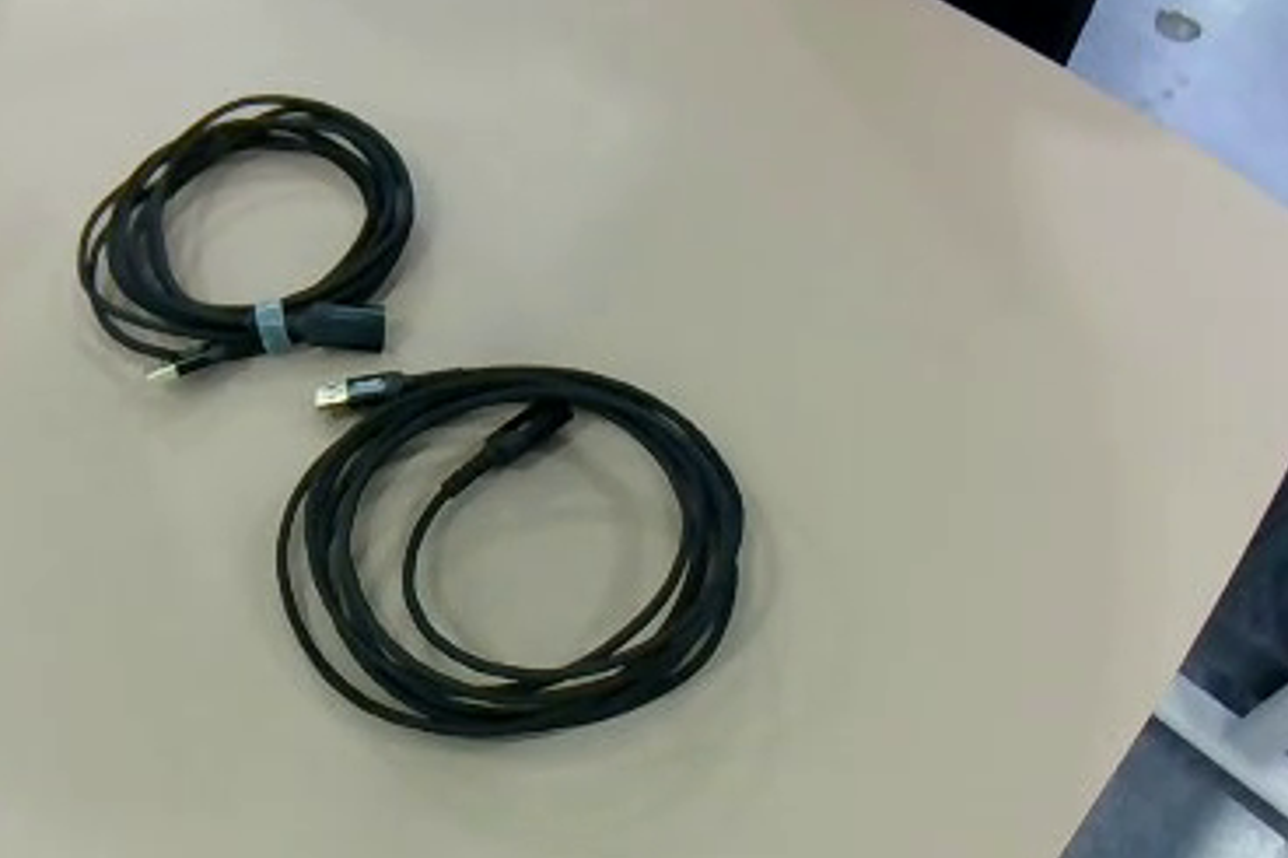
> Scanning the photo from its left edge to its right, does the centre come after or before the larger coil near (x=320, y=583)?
after
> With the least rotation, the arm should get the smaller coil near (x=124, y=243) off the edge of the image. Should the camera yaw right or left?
right
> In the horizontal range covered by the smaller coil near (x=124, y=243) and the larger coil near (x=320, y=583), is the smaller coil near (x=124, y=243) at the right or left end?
left
